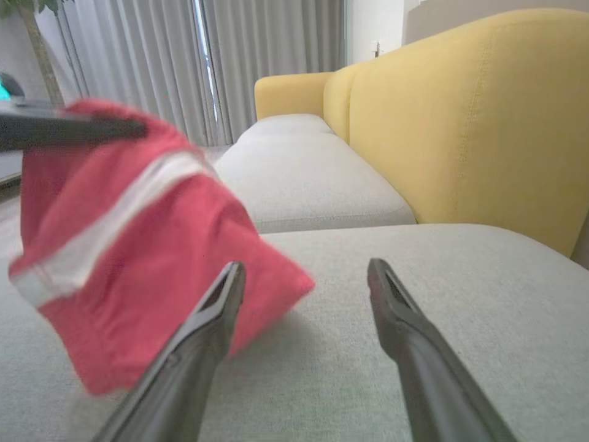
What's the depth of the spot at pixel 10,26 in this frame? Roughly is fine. Approximately 265cm.
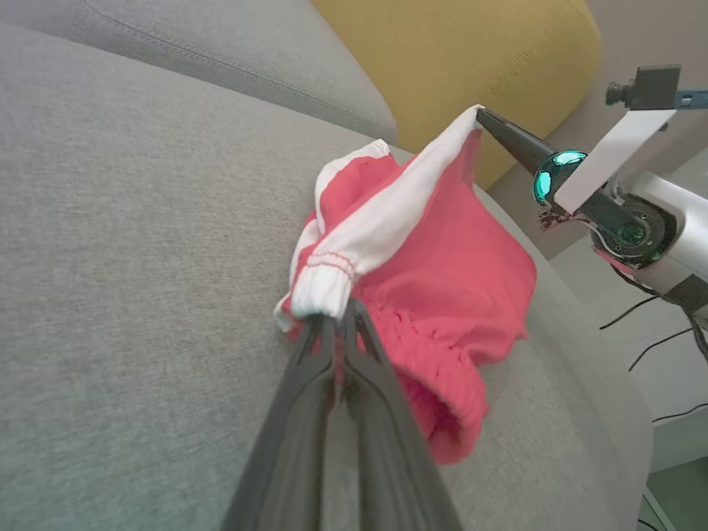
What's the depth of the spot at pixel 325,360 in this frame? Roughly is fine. Approximately 8cm.
